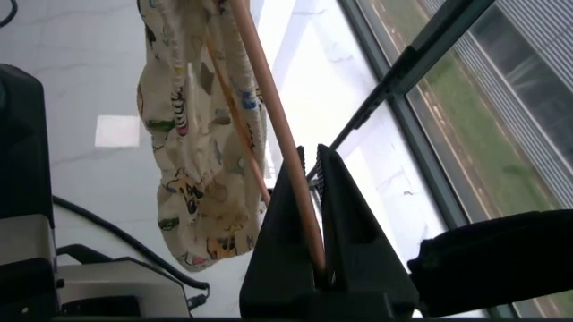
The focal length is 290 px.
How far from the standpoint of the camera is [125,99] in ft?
3.83

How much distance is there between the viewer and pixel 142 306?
66.4 cm

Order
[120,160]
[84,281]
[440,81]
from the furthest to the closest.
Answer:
[440,81] → [120,160] → [84,281]

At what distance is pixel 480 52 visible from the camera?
123.1 centimetres

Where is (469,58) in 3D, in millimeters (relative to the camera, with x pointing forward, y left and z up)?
(1277, -823, 459)

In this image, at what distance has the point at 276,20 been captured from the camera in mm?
1700

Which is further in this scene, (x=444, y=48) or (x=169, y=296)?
(x=444, y=48)

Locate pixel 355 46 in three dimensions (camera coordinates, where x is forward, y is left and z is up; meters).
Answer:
(1.882, -0.461, 0.752)

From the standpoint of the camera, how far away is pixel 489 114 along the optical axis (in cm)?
122.1

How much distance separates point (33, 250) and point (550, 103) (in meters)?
1.44

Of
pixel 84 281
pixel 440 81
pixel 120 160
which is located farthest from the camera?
pixel 440 81

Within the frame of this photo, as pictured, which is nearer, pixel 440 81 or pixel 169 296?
pixel 169 296

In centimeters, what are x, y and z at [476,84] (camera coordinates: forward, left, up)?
(125.8, -84.3, 33.7)

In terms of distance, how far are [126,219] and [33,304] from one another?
0.70 metres

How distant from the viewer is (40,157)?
1.112ft

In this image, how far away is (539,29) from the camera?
40.50 inches

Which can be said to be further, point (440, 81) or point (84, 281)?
point (440, 81)

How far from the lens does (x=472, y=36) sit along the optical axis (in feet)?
4.12

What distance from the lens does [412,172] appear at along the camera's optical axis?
1503 millimetres

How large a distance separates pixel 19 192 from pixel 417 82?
168.9 cm

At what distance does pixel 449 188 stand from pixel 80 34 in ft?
6.07

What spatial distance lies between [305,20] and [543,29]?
3.917ft

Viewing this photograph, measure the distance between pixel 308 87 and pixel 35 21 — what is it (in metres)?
1.24
